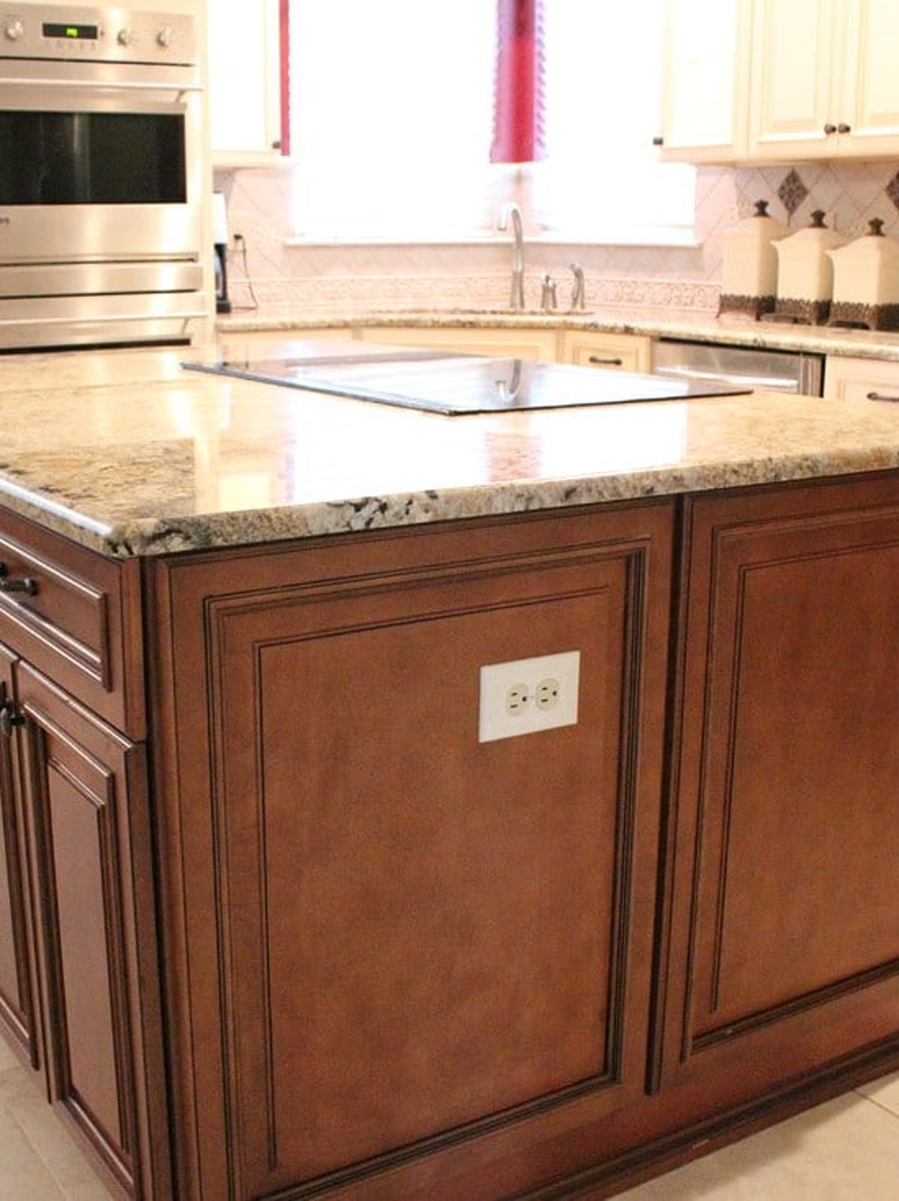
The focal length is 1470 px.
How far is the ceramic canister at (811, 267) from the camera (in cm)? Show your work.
Edge pixels: (814, 209), (798, 323)
Real size ≈ 34.2 cm
Size in pixels = √((814 - 798)² + (323 - 209)²) = 115 px
Distance = focal length × real size / size in pixels = 1470 × 34.2 / 115 = 437.2 cm
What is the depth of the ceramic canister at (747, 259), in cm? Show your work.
Edge pixels: (759, 198), (743, 318)
Real size ≈ 37.5 cm
Size in pixels = √((759 - 743)² + (318 - 198)²) = 121 px
Distance = focal length × real size / size in pixels = 1470 × 37.5 / 121 = 455.6 cm
